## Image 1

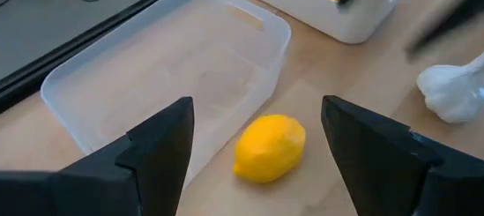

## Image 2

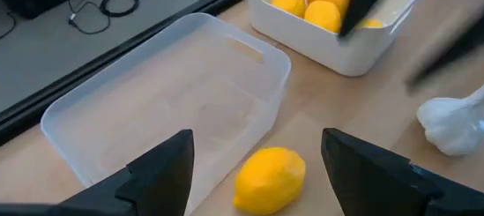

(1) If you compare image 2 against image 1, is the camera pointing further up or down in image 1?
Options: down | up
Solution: down
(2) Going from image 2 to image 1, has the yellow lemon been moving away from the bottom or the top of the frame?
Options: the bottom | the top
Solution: the bottom
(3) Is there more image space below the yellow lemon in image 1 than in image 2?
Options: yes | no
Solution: yes
